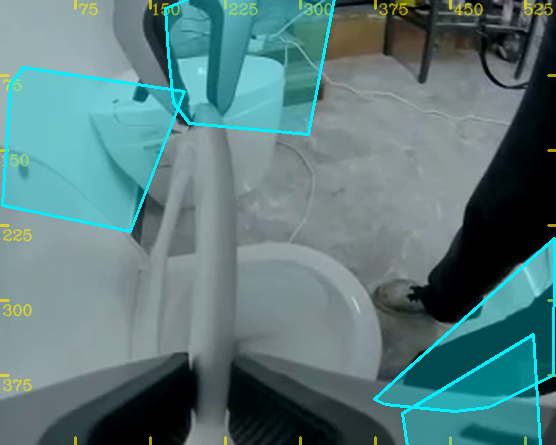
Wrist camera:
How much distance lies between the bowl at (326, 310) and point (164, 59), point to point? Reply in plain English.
~482 mm
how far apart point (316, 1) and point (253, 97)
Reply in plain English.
Roughly 1497 mm.
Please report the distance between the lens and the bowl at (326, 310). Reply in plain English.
Looks like 511 mm.
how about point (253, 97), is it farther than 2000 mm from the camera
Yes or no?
No
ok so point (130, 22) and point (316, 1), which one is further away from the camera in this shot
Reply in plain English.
It would be point (316, 1).
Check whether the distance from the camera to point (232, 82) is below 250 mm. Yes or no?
Yes
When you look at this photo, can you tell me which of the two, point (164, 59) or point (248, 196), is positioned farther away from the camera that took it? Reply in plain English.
It's point (248, 196).
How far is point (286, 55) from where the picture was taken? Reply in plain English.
I'd estimate 1460 mm.
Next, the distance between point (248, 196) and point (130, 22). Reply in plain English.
Just about 937 mm.
